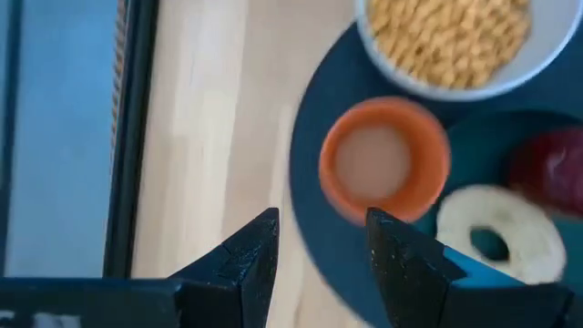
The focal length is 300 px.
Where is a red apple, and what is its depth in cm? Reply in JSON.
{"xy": [545, 173], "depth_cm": 20.0}
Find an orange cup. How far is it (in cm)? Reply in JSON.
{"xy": [392, 110], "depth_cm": 19.4}
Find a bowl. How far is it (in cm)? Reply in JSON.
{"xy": [561, 26], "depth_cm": 20.6}
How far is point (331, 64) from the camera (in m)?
0.291
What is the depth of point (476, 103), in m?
0.269
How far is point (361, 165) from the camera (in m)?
0.252
